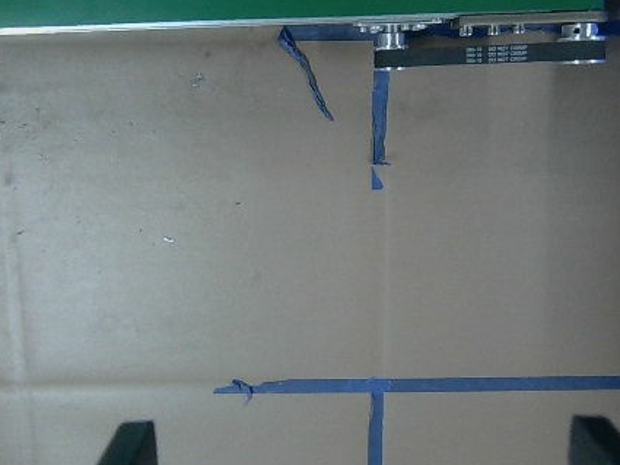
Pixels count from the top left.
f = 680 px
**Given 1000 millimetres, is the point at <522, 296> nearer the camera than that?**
Yes

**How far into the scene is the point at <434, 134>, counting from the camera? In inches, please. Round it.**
I'd estimate 17 inches.

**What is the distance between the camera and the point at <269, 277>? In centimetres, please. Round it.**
46 centimetres from the camera.

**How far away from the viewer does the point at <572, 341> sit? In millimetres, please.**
472 millimetres, roughly.

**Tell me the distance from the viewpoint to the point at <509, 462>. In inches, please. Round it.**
19 inches, roughly.

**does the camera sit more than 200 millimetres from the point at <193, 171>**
Yes

